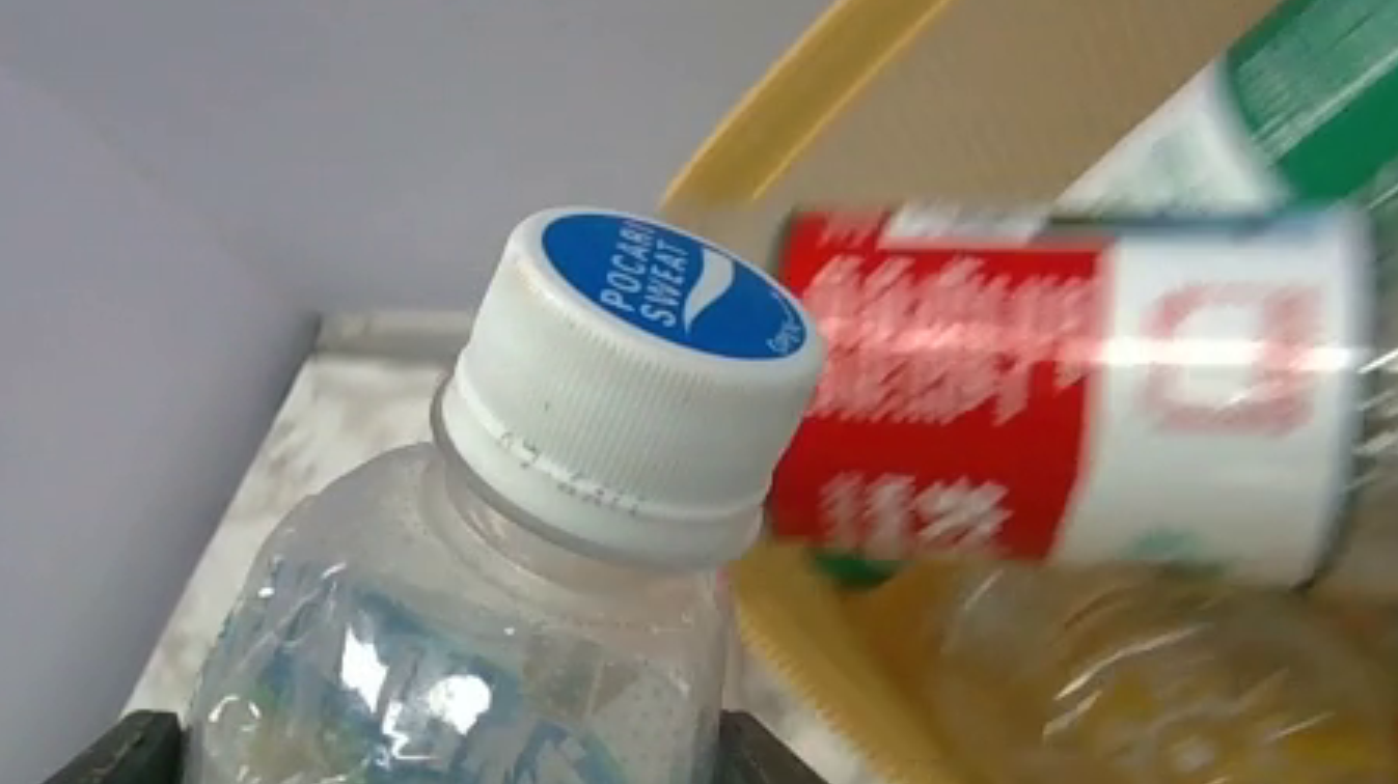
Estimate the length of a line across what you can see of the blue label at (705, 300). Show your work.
True size ≈ 2.7 cm
Edges: (547, 230), (803, 344)
Size in the image = sqrt((803 - 547)^2 + (344 - 230)^2) = 280 px
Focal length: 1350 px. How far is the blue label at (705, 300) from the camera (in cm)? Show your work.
Depth = focal length * true size / size in the image = 1350 * 2.7 / 280 = 13.0 cm
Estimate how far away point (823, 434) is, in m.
0.219
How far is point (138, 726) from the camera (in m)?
0.137
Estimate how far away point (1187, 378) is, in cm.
19.9
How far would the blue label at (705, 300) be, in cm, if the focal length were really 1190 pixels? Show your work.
Depth = focal length * true size / size in the image = 1190 * 2.7 / 280 = 11.5 cm
